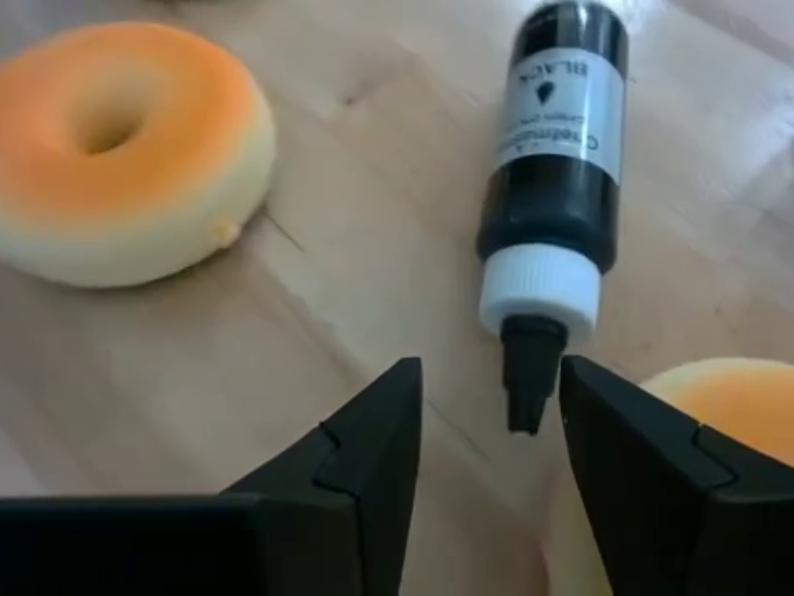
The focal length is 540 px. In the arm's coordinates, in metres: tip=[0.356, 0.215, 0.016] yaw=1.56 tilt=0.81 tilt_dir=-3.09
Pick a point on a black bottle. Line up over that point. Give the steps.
Black bottle: at (548, 221)
Where the gripper would land: (504, 398)
Offset right in the picture ≈ 0.012 m
Offset up in the picture ≈ 0.038 m
Picture right, in the arm's axes = (cos(yaw), sin(yaw)) = (cos(1.56), sin(1.56)) = (0.011, 1.000)
Picture up, in the arm's axes = (-sin(yaw), cos(yaw)) = (-1.000, 0.011)
Move = offset right · picture right + offset up · picture up = 0.012 · (0.011, 1.000) + 0.038 · (-1.000, 0.011) = (-0.038, 0.012) m
New position = tip + move = (0.356, 0.215) + (-0.038, 0.012) = (0.318, 0.227) m
Distance to move = √((-0.038)² + 0.012²) = 0.040 m
Already lined up (within 0.02 m)? 0.040 ≥ 0.02, so no
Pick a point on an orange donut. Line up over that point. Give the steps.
Orange donut: at (81, 168)
Where the gripper would land: (504, 398)
Offset right in the picture ≈ -0.104 m
Offset up in the picture ≈ 0.057 m
Picture right, in the arm's axes = (cos(yaw), sin(yaw)) = (cos(1.56), sin(1.56)) = (0.011, 1.000)
Picture up, in the arm's axes = (-sin(yaw), cos(yaw)) = (-1.000, 0.011)
Move = offset right · picture right + offset up · picture up = -0.104 · (0.011, 1.000) + 0.057 · (-1.000, 0.011) = (-0.058, -0.103) m
New position = tip + move = (0.356, 0.215) + (-0.058, -0.103) = (0.298, 0.112) m
Distance to move = √((-0.058)² + (-0.103)²) = 0.118 m
Already lined up (within 0.02 m)? 0.118 ≥ 0.02, so no
